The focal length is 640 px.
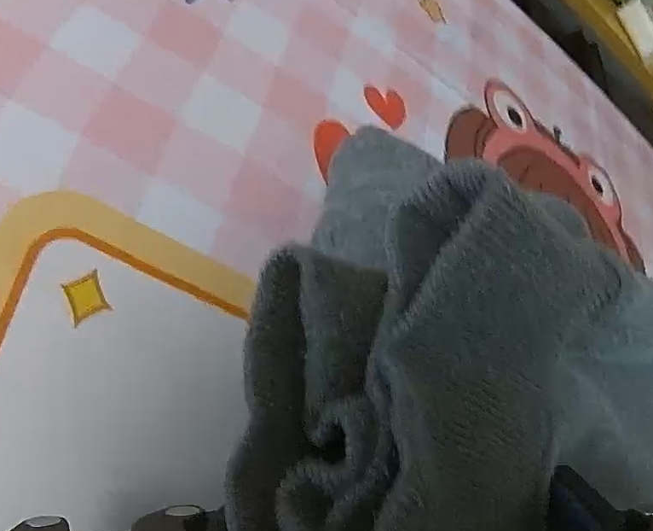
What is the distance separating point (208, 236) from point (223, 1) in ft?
0.361

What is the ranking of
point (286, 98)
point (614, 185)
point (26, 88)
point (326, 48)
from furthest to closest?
point (614, 185) > point (326, 48) > point (286, 98) > point (26, 88)

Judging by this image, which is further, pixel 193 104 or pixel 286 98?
pixel 286 98

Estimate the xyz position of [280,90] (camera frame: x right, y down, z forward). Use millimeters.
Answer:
(-19, -68, 243)

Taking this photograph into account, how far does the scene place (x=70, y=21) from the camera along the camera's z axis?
0.195 metres

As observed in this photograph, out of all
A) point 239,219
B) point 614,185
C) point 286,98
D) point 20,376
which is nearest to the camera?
point 20,376

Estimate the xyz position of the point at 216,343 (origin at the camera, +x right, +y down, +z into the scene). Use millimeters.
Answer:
(-32, 22, 182)

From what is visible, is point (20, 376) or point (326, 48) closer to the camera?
point (20, 376)

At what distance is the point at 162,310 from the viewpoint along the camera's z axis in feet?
0.578

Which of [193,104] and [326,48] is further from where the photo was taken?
[326,48]

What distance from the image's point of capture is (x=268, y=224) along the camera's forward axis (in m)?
0.212

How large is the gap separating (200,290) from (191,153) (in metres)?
0.048

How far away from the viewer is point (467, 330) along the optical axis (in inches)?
4.11

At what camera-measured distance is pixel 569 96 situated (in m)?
0.433

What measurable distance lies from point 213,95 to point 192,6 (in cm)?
4.4

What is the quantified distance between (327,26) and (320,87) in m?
0.042

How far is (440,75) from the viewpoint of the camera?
0.325m

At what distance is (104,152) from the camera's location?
18.5cm

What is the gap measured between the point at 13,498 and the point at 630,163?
477 millimetres

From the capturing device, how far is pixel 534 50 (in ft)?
1.402

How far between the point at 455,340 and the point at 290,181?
0.444 feet

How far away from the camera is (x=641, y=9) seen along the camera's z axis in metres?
0.466

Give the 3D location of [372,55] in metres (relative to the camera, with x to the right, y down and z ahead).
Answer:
(0.020, -0.100, 0.292)
